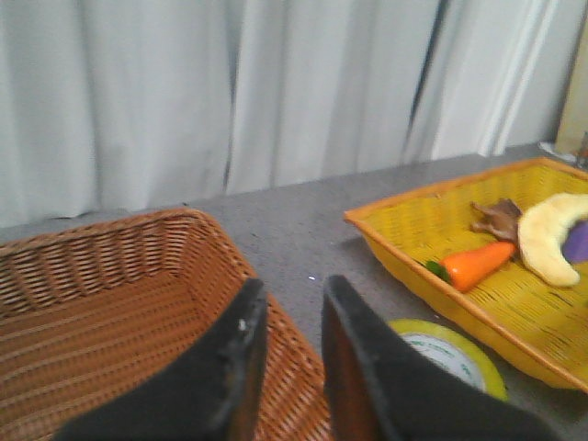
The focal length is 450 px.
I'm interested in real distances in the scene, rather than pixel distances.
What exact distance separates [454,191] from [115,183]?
0.44 m

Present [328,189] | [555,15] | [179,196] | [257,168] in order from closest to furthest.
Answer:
1. [179,196]
2. [257,168]
3. [328,189]
4. [555,15]

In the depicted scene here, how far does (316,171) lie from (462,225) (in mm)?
234

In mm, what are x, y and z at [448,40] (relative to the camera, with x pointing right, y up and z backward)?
(248, 259, -733)

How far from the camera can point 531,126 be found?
0.96 metres

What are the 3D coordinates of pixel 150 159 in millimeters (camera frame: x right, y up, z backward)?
(-177, 52, -556)

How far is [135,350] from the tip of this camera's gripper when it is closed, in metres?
0.31

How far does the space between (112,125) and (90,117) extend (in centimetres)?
3.0

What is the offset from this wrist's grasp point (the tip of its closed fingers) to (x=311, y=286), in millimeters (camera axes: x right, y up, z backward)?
(19, -59, -378)

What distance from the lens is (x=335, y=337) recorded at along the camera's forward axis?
91mm

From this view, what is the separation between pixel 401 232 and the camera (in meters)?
0.55

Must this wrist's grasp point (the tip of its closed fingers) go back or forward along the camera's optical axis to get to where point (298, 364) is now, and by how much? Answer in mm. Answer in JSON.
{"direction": "forward", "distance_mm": 208}

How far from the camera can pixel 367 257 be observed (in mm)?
550

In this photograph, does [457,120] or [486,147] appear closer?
[457,120]

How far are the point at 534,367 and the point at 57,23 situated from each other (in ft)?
1.77

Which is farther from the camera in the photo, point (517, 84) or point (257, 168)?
point (517, 84)

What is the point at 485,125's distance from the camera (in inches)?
34.80

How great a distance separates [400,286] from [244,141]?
27.7 cm

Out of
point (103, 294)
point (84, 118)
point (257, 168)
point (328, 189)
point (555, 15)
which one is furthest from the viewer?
point (555, 15)

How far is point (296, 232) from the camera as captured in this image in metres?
0.58

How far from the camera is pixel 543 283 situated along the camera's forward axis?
529mm

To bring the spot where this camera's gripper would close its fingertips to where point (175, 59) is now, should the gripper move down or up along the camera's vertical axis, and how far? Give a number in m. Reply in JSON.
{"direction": "up", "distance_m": 0.190}

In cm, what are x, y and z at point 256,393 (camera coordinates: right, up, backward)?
(-0.7, -3.5, -8.2)

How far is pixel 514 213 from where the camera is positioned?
0.61m

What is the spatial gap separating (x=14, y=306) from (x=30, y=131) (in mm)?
190

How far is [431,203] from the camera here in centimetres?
57.6

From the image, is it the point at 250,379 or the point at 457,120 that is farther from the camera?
the point at 457,120
